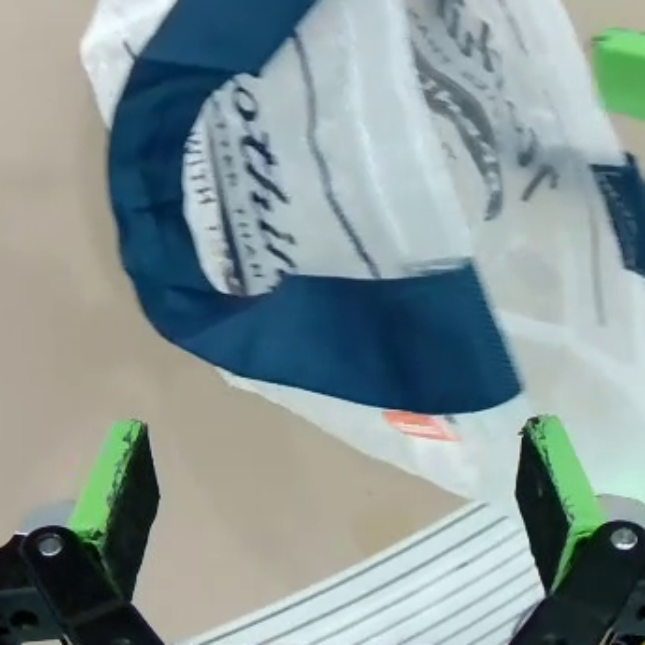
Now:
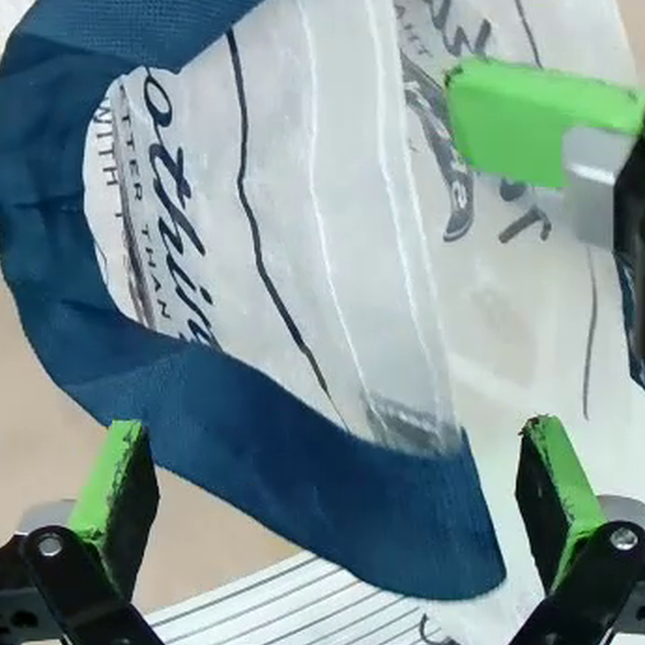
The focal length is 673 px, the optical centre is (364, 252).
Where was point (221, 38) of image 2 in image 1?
[288, 40]
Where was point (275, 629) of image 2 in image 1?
[372, 629]
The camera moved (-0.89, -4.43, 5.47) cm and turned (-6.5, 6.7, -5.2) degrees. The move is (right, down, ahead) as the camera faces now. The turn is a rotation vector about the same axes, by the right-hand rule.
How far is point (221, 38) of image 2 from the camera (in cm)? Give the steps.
Match in image 1: (288, 40)
Lens distortion: too large to triangulate
Depth by eye ≈ 14.0 cm
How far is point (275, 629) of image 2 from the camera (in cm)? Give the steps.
Match in image 1: (372, 629)
Lens distortion: too large to triangulate
Depth by eye ≈ 45.7 cm
